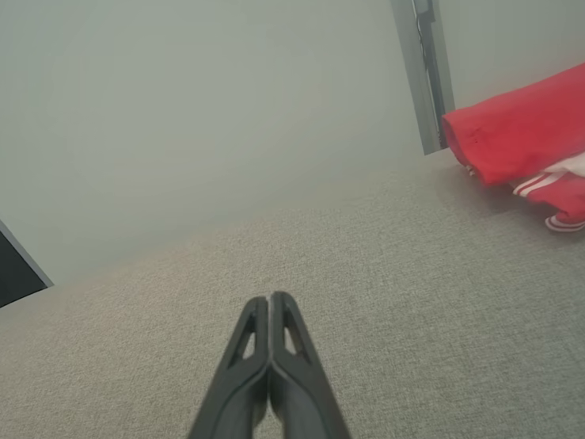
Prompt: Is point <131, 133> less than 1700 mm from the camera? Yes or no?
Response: yes

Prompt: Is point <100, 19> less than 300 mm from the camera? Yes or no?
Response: no

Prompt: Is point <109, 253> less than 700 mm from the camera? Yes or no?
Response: no

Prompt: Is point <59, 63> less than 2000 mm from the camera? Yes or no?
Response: yes

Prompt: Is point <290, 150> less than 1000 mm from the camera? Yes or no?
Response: yes

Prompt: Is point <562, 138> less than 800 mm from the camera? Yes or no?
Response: yes

